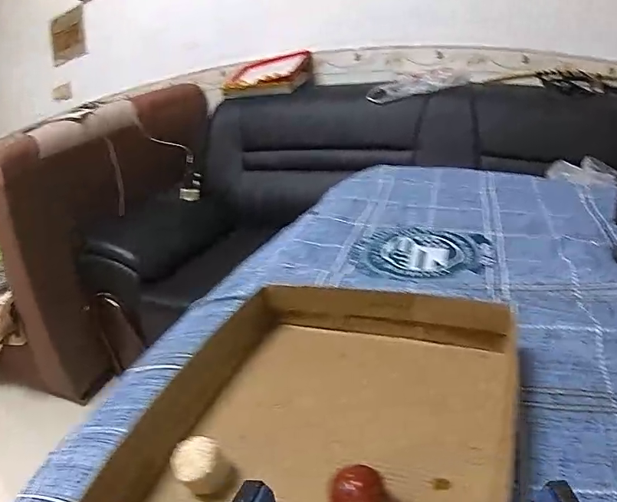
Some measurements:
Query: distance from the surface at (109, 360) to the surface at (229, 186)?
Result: Somewhere around 742mm.
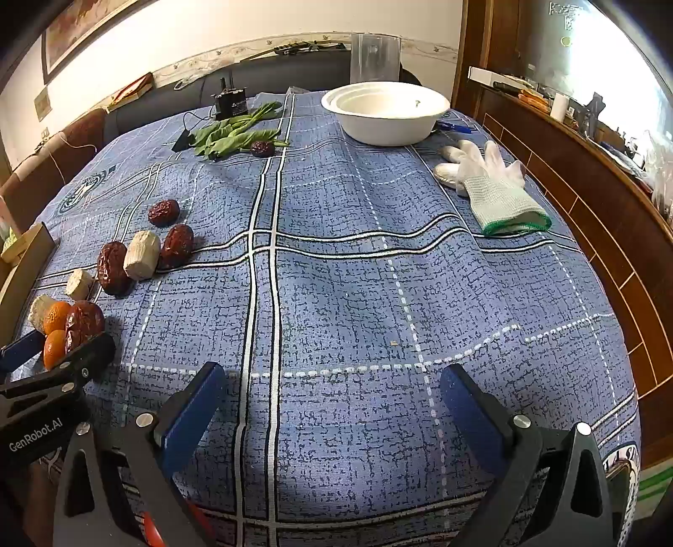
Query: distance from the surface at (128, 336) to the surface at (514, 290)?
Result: Somewhere around 241mm.
